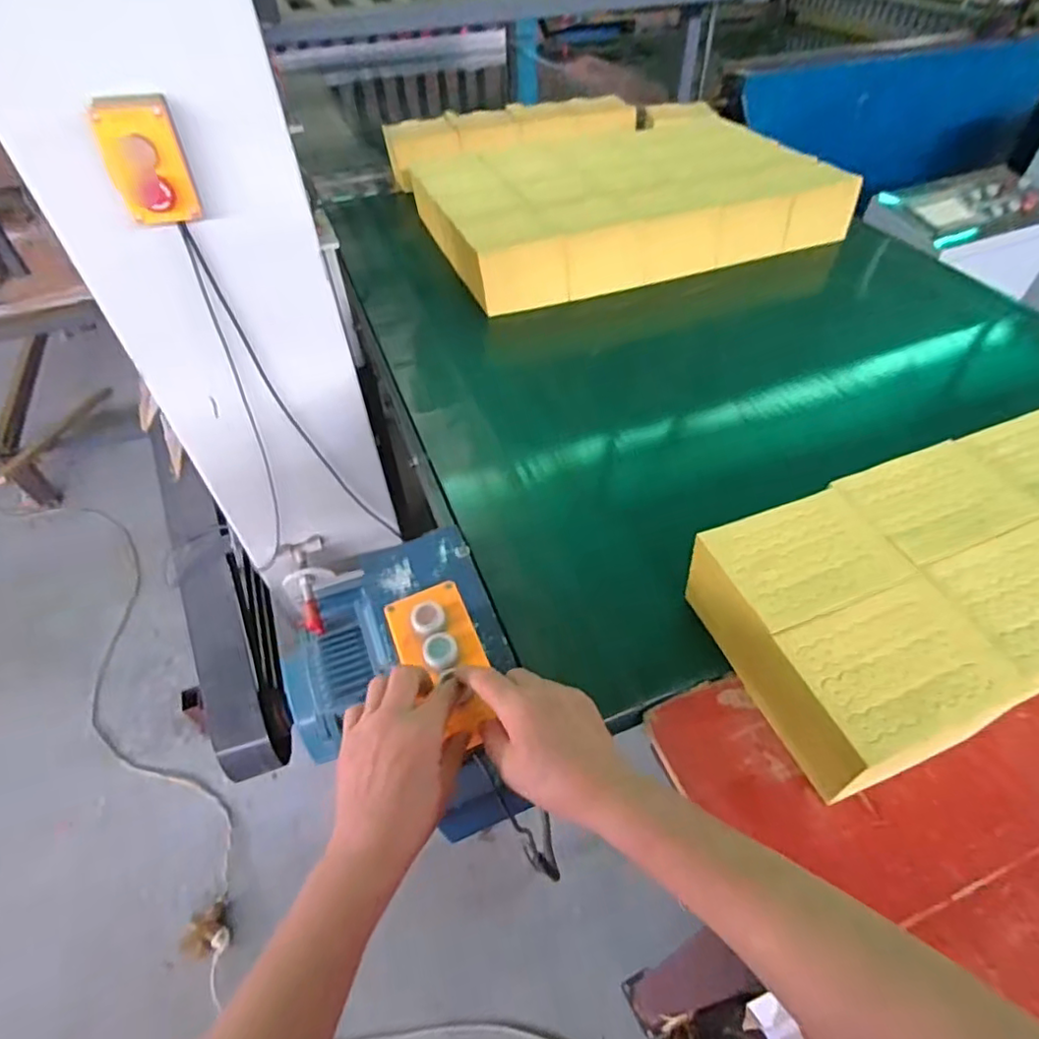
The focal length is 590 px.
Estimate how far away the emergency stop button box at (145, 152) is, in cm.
65.7
